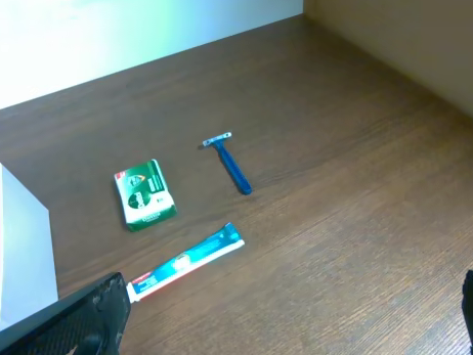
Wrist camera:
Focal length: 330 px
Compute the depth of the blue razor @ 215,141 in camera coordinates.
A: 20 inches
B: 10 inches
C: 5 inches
A
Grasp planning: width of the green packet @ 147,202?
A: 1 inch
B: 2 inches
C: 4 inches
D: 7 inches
B
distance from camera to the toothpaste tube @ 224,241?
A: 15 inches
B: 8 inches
A
